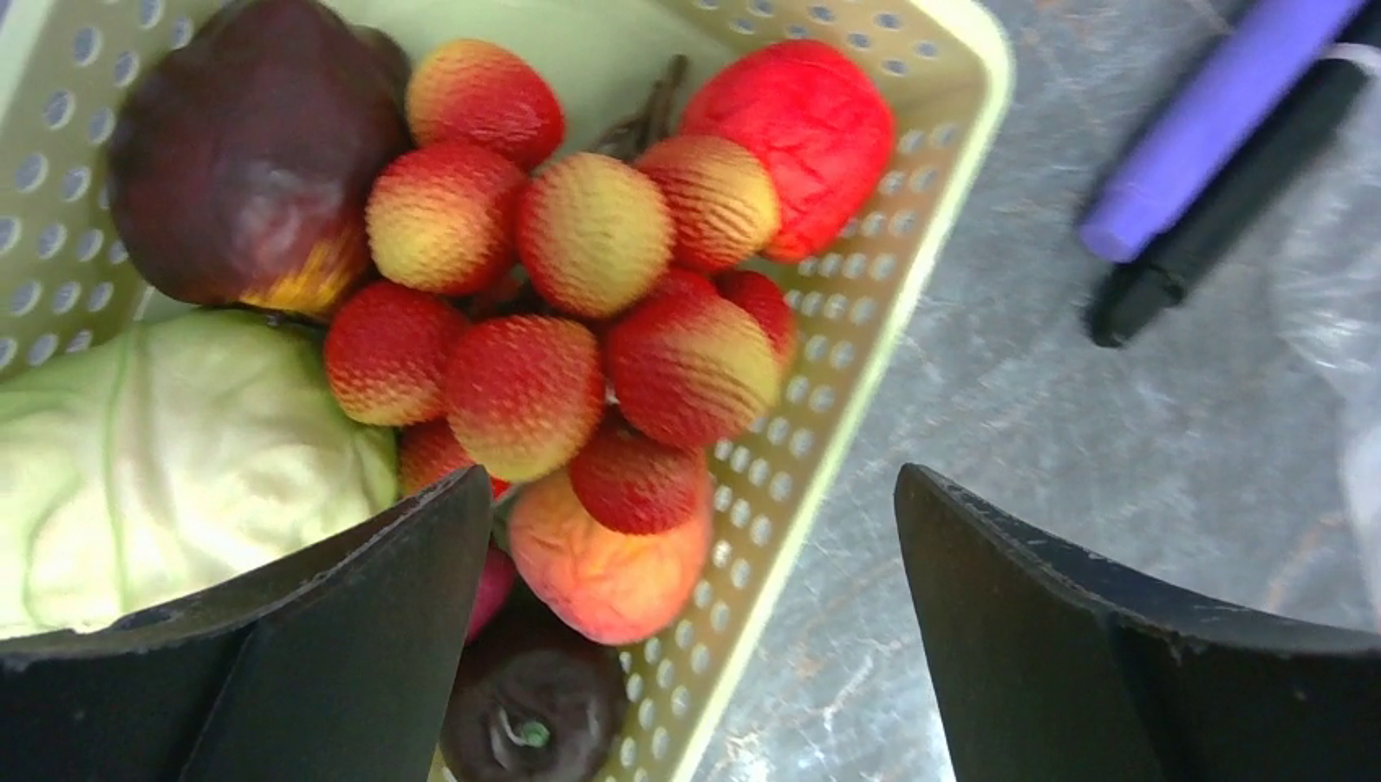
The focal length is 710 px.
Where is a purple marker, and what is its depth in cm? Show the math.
Pixel: (1262, 57)
Opposite edges: (1185, 88), (1244, 140)
Size in pixels = √((1244 − 1185)² + (140 − 88)²) = 79 px
Real size ≈ 3.4 cm
Distance = focal length × real size / size in pixels = 710 × 3.4 / 79 = 30.6 cm
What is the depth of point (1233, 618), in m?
0.071
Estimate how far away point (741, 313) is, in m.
0.159
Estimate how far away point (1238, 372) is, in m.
0.366
